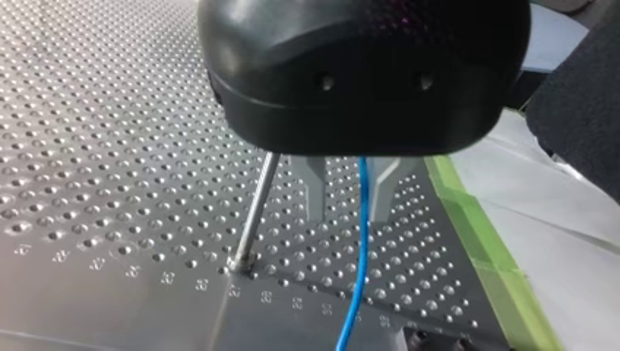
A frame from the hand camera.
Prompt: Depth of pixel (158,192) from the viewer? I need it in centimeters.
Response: approx. 33 centimeters

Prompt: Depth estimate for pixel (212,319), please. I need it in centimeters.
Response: approx. 25 centimeters

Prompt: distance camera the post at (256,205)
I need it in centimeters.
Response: approx. 26 centimeters

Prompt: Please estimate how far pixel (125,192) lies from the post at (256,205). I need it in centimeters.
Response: approx. 11 centimeters

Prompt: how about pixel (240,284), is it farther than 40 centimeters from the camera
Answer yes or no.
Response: no

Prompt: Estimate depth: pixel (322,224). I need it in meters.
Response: approx. 0.36 meters

